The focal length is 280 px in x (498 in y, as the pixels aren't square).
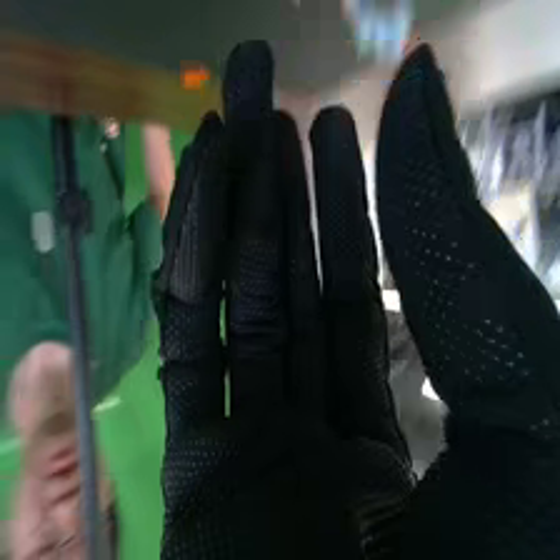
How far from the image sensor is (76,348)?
0.328 m

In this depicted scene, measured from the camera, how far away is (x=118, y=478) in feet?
3.803

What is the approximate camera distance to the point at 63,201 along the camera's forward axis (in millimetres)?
305

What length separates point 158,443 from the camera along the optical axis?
1282 millimetres

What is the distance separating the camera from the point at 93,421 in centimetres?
33.9

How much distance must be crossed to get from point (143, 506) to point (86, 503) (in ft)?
3.490

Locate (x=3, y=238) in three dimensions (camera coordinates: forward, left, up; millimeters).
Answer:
(525, 522, 41)

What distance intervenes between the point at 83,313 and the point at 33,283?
342mm

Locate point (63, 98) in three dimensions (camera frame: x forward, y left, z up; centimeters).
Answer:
(27.1, 21.2, 9.8)

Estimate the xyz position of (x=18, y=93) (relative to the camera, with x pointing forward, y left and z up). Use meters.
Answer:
(0.254, 0.239, 0.094)

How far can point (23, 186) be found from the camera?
542 millimetres

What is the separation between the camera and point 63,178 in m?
0.306

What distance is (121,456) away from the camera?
1165 millimetres

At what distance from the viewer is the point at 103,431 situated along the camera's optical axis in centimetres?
110.9
